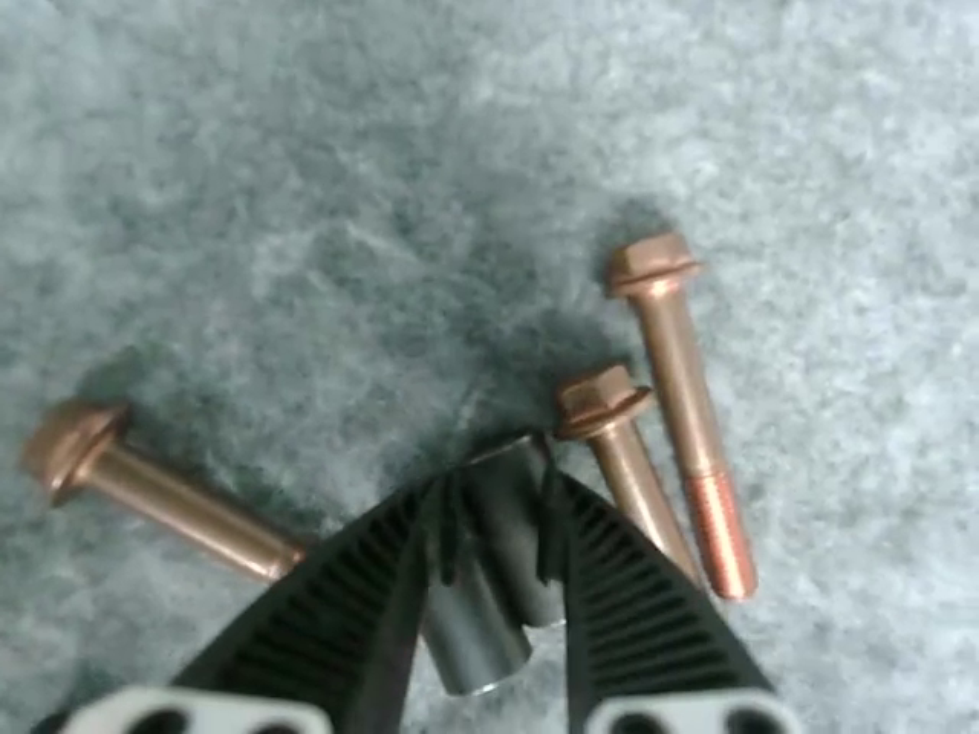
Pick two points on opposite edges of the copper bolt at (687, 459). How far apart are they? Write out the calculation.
True size: about 5.9 cm
Edge pixels: (647, 239), (711, 585)
Size in the image = sqrt((711 - 647)^2 + (585 - 239)^2) = 352 px
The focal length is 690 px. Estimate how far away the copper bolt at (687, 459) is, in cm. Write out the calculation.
Depth = focal length * true size / size in the image = 690 * 5.9 / 352 = 11.6 cm
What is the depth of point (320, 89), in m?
0.11
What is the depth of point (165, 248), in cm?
10.9
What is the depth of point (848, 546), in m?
0.12
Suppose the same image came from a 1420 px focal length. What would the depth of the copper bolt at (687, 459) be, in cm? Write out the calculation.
Depth = focal length * true size / size in the image = 1420 * 5.9 / 352 = 23.8 cm
